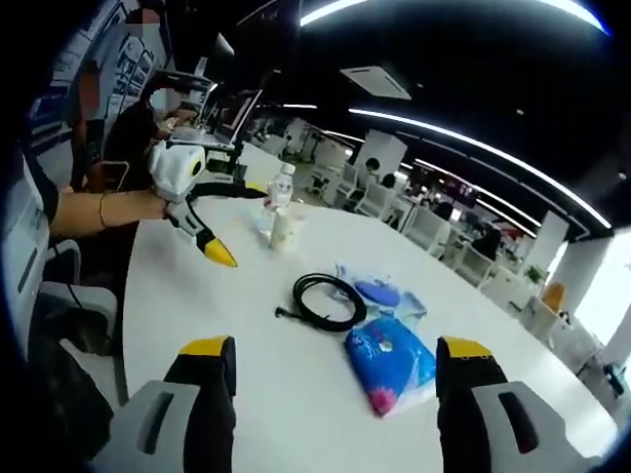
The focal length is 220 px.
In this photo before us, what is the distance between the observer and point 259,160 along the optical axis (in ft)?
7.130

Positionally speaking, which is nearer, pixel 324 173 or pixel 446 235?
pixel 446 235

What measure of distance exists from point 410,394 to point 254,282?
295 millimetres

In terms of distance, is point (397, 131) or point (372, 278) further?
point (397, 131)

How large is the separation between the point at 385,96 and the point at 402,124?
3.555 ft

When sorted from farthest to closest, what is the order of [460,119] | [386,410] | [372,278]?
1. [460,119]
2. [372,278]
3. [386,410]

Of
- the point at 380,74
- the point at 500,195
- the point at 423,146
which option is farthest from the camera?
the point at 423,146

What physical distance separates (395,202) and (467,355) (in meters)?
3.668

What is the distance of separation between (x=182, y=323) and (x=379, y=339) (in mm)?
265

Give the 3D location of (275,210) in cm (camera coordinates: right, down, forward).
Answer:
(-9.3, -6.0, 49.9)

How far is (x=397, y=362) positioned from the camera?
0.226 meters

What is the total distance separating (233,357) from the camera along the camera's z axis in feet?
0.299

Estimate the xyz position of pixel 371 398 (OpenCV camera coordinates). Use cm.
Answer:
(6.7, 20.5, 21.2)

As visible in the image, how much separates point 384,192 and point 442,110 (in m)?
2.204

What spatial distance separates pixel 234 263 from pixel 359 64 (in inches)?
157.82

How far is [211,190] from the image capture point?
0.312m

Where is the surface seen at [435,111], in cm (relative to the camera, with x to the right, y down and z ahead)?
(231.0, -252.1, 330.5)

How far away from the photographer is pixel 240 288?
0.329 metres

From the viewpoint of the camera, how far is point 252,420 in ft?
0.495

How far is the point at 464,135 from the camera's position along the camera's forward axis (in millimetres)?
3252

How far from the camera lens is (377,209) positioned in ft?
11.026

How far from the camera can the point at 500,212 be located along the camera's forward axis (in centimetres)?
362.6

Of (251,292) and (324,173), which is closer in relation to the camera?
(251,292)
